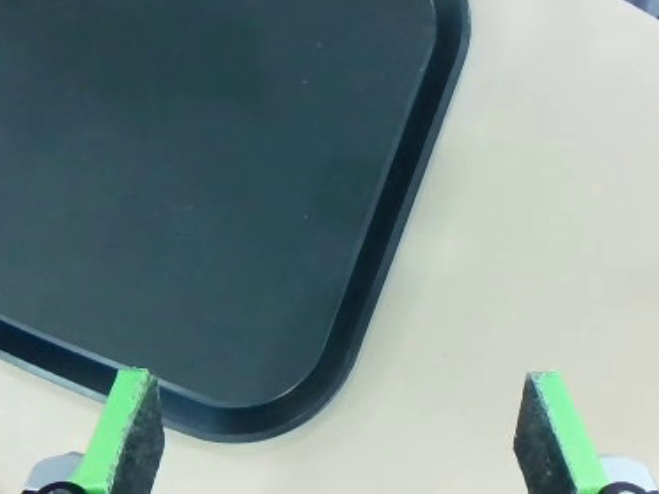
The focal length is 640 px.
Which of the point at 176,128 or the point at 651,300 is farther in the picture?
the point at 651,300

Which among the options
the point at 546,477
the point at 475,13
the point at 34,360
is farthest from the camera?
the point at 475,13

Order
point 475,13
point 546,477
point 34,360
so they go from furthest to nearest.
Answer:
point 475,13 > point 34,360 > point 546,477

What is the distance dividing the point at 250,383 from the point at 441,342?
98mm

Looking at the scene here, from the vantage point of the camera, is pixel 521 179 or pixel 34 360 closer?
pixel 34 360

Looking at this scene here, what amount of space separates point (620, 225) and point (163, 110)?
0.25 metres

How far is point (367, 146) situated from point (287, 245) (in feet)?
0.20

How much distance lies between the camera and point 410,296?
12.44 inches

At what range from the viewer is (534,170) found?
31.8 centimetres

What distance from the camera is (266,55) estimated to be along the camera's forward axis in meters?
0.30

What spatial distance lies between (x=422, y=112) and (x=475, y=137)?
3.3 centimetres

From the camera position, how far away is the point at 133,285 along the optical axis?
29.9 centimetres

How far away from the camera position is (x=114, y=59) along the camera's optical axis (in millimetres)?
292

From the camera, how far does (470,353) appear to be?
32.0 centimetres

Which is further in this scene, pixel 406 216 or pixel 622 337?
pixel 622 337

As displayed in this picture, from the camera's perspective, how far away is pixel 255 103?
0.30 metres

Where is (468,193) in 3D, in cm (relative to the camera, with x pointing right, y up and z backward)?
(7.0, 2.6, -31.6)

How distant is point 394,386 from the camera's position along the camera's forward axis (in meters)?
0.32

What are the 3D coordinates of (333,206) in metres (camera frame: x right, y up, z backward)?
(0.002, 0.019, -0.305)

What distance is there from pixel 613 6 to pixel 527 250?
0.489ft

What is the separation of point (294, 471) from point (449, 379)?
92 millimetres

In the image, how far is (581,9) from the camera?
1.039ft

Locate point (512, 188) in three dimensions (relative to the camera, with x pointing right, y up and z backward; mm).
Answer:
(94, 30, -318)
